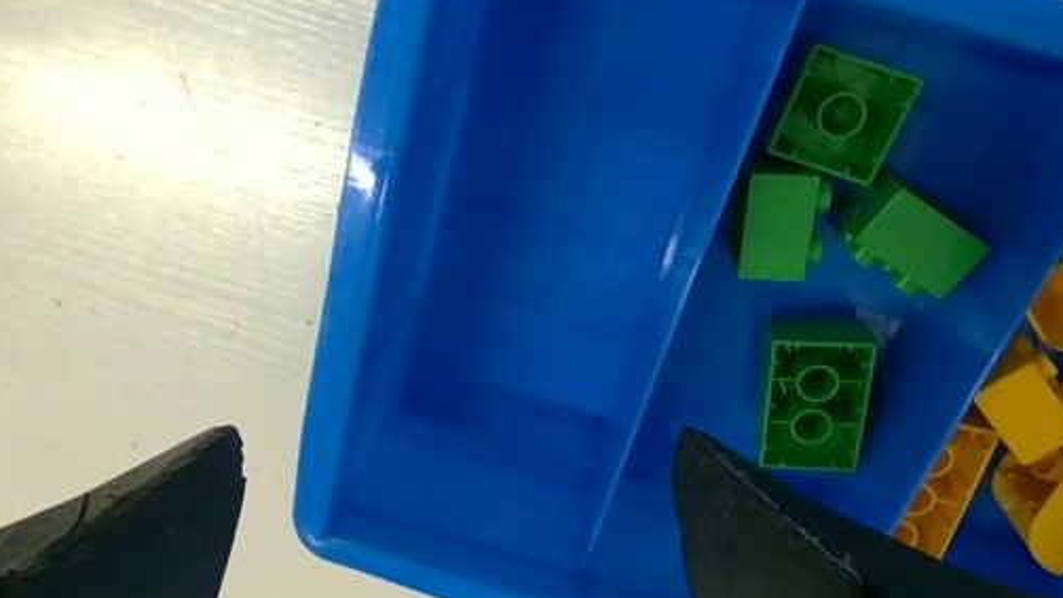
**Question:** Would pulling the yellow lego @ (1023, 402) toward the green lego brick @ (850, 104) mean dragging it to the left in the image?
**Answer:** Yes.

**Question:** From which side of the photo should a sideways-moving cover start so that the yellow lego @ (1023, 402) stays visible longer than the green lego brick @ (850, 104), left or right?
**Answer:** Left.

